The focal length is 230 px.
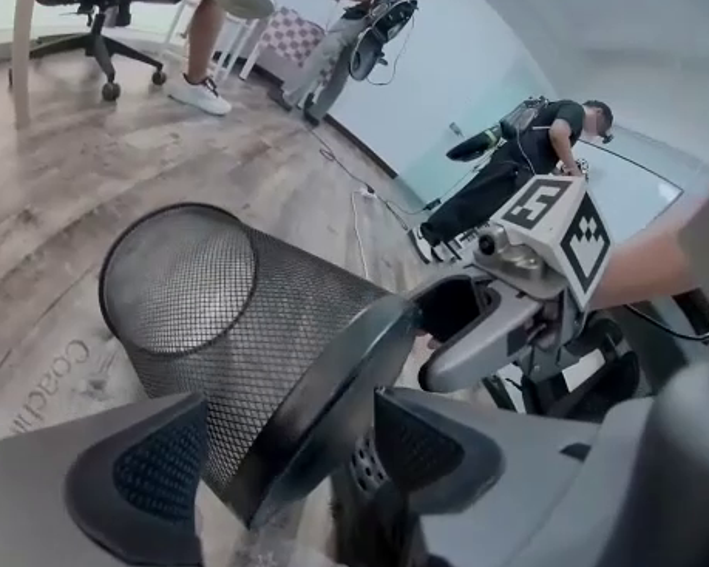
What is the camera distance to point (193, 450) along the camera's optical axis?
5.8cm

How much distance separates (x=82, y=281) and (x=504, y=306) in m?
0.504

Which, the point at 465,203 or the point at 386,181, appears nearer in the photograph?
the point at 465,203

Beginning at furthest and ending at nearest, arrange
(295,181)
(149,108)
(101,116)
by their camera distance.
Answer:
(295,181) → (149,108) → (101,116)

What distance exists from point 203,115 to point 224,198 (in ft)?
1.890

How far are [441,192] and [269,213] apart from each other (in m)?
2.946

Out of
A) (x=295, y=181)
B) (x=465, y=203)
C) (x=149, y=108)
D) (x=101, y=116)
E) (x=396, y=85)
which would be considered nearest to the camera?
(x=101, y=116)

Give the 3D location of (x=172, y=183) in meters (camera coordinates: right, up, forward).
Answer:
(-0.432, 0.253, 0.426)

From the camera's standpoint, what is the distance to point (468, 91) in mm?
2203

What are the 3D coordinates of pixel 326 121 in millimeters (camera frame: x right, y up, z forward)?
(-249, 1985, 2500)

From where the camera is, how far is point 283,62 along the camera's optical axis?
6.477 feet

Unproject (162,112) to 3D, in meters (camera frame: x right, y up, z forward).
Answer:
(-0.651, 0.640, 0.533)

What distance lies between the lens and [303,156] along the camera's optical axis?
3.890ft

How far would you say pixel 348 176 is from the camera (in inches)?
61.66

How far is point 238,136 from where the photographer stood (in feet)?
2.630

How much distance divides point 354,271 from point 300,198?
1.162 feet

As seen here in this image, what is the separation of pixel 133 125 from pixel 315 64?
69.62 inches

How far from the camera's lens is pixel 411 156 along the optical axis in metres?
2.770

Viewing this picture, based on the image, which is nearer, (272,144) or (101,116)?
(101,116)

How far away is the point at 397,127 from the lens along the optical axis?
254.0 centimetres

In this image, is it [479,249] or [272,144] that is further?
[272,144]

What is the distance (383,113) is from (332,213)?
7.425ft

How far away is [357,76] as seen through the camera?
1.624m
